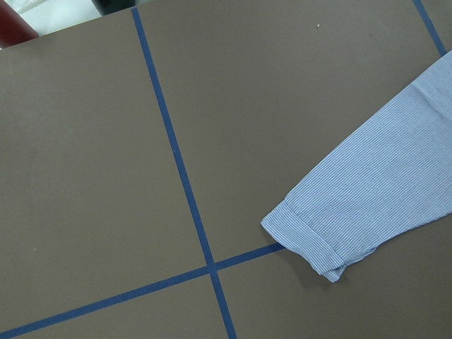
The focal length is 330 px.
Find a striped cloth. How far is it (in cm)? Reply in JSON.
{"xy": [382, 185], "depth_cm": 43.3}
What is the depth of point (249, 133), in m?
0.455
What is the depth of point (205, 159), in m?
0.451
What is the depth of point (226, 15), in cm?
48.8
